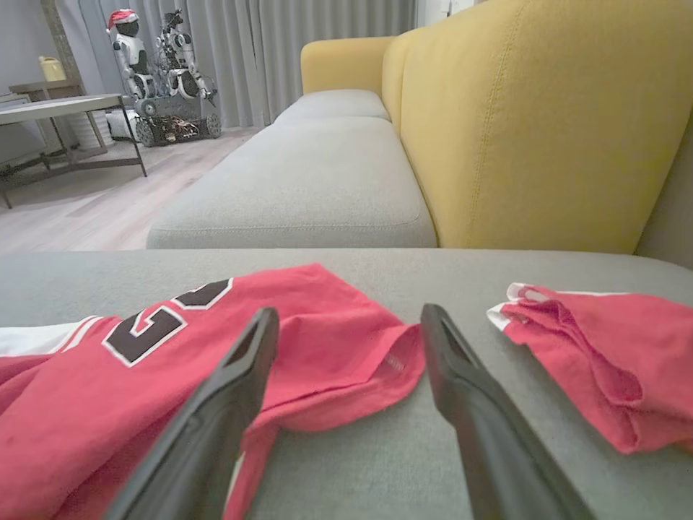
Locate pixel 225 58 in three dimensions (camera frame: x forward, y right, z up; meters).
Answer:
(3.480, -1.147, 1.910)

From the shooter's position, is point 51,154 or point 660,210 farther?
point 51,154

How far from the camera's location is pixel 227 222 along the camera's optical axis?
664mm

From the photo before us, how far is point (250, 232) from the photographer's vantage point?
0.653 meters

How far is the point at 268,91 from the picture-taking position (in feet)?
11.867

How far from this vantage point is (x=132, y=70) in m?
3.212

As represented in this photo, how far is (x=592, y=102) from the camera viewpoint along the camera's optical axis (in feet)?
1.562

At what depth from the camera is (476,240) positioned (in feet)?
1.965

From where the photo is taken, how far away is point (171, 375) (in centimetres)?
20.5

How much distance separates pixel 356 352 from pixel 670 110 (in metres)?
0.549

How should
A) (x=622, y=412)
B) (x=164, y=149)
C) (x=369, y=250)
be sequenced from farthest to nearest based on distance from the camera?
(x=164, y=149)
(x=369, y=250)
(x=622, y=412)

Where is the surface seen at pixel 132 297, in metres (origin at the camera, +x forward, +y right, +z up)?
(0.381, -0.233, -0.040)

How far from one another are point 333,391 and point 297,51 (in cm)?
385.4

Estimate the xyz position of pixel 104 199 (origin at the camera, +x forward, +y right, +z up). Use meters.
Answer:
(1.901, -1.297, 0.323)

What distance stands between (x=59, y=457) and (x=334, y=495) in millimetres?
146

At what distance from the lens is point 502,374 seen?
10.44 inches

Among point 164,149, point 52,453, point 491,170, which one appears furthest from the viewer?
point 164,149

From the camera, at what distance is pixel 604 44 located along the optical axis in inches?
17.71

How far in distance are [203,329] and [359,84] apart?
283.0 centimetres

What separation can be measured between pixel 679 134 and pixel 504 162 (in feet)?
0.790

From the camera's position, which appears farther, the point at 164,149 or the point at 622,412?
the point at 164,149

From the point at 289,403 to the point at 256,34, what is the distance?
3.923 m

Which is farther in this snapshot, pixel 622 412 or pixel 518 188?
pixel 518 188
